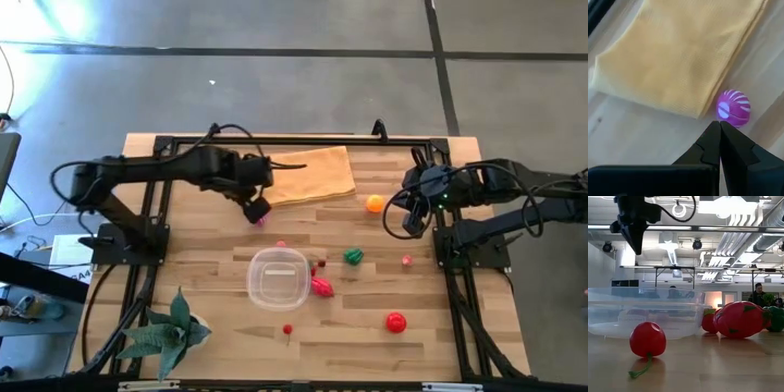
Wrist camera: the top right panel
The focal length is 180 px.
What distance is the spot at pixel (618,161) from the camera at? Reply in plain English.
Answer:
Roughly 11.9 inches.
What depth does the camera see the magenta ball @ (733,106) at? Reply in plain English.
Answer:
I'd estimate 9.4 inches.
What's the spatial distance between the spot at pixel (613,121) and the magenta ball @ (733,106)? Reply in plain English.
Answer:
Straight line: 7.7 inches.
